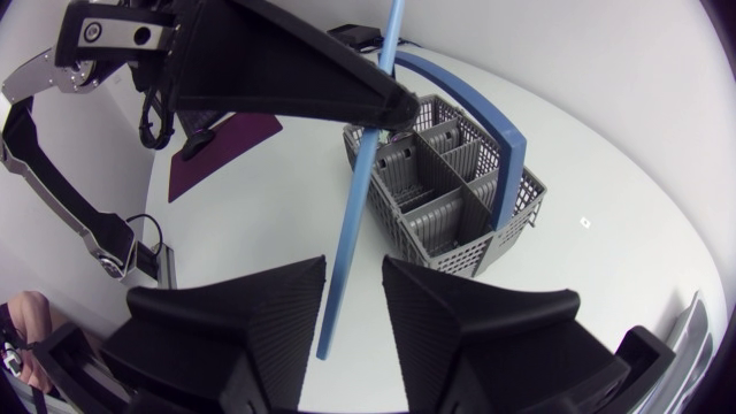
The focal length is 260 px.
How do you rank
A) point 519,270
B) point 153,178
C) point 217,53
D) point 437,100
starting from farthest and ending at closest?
point 153,178 > point 437,100 > point 519,270 > point 217,53

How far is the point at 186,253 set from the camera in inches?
16.27

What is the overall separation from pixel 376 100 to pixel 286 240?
347 millimetres

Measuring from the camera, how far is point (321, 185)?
1.470 ft

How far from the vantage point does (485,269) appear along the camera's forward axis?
28.7 centimetres

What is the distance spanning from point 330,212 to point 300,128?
26.7 cm

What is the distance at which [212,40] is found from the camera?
6.8 cm

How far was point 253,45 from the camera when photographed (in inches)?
2.84

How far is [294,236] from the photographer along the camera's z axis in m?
0.390

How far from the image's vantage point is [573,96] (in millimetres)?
417

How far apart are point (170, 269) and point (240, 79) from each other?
18.42 inches

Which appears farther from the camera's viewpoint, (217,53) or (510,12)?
(510,12)

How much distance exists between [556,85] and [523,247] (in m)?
0.436

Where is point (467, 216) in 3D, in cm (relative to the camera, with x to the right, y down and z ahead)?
(11.5, 2.4, 25.7)

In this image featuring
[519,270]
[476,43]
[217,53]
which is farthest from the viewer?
[476,43]

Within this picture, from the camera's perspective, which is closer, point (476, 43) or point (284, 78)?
point (284, 78)

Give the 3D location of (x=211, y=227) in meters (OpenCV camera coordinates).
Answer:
(-0.280, 0.064, 0.443)

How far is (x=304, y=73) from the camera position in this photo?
7.6 cm

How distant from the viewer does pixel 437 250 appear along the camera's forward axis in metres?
0.297

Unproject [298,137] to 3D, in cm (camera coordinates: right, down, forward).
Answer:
(-13.0, -12.4, 55.9)

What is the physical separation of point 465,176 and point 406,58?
171 millimetres

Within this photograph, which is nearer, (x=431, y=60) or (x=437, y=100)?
(x=437, y=100)

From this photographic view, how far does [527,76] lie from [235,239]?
29.35 inches
